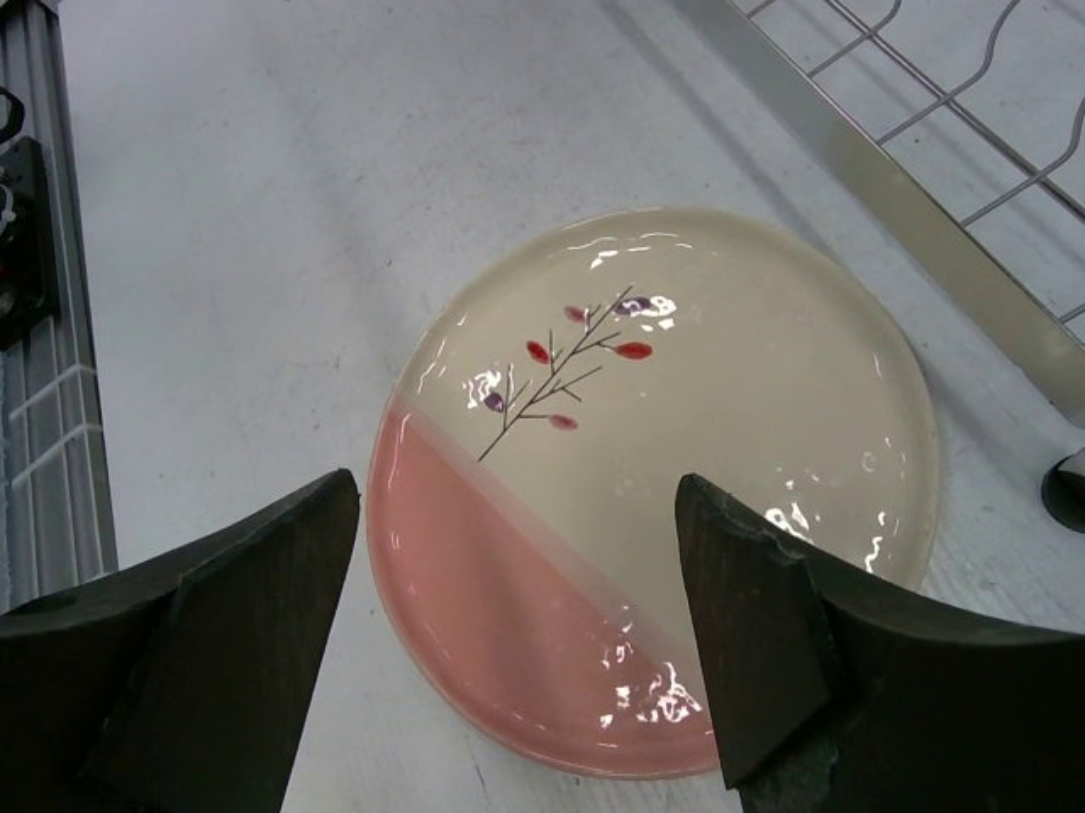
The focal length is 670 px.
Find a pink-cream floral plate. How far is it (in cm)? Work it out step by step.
Pixel: (646, 348)
Opposite edges: (425, 673), (859, 286)
Span in pixels = √((859 − 425)² + (673 − 286)²) = 581 px
Physical span ≈ 21.3 cm
Distance from the camera = focal length × physical span ÷ span in pixels = 670 × 21.3 ÷ 581 = 24.6 cm
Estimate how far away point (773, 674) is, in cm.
8.8
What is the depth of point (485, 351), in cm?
28.9
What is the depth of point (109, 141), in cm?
49.3
